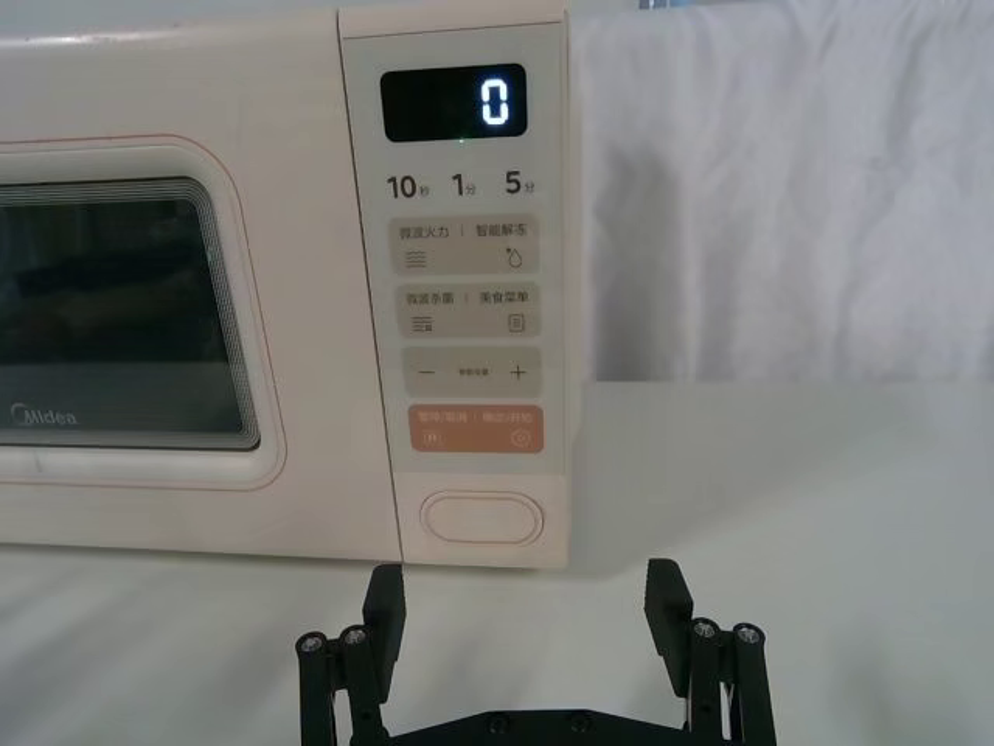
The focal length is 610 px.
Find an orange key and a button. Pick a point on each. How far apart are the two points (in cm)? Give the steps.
Orange key: at (477, 429), depth ~ 26.7 cm
Button: at (483, 519), depth ~ 28.5 cm
Offset in the image plane ~ 4.4 cm
Depth offset = 28.5 - 26.7 = 1.8 cm
Distance = sqrt(offset in the image plane**2 + depth offset**2) = sqrt(4.4**2 + 1.8**2) = 4.8 cm
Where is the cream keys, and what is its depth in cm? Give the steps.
Position in the image: (466, 297)
Edge pixels: (399, 310), (539, 310)
Size in the image = 539 - 399 = 140 px
Physical size ~ 5.7 cm
Distance = focal length * physical size / size in the image = 610 * 5.7 / 140 = 24.8 cm
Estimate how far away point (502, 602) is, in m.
0.292
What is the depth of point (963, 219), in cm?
53.5
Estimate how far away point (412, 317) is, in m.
0.251
